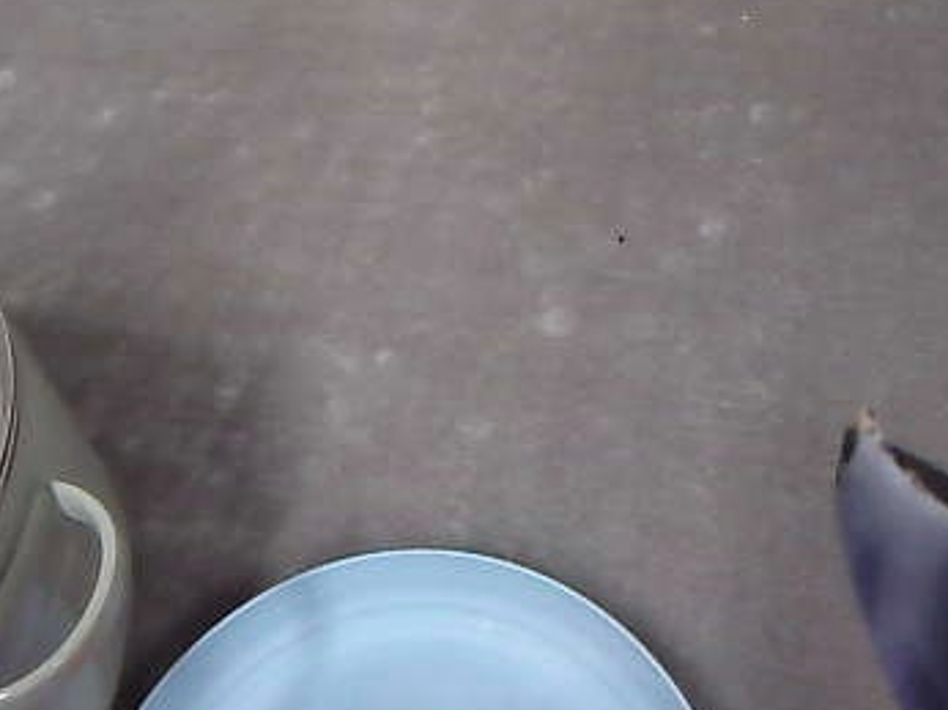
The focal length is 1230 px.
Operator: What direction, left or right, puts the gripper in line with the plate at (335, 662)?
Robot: left
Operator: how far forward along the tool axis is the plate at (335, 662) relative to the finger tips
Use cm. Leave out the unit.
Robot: 23.2
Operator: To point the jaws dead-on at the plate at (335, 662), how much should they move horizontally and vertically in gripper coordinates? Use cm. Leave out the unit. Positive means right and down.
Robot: (-2.6, 22.8)
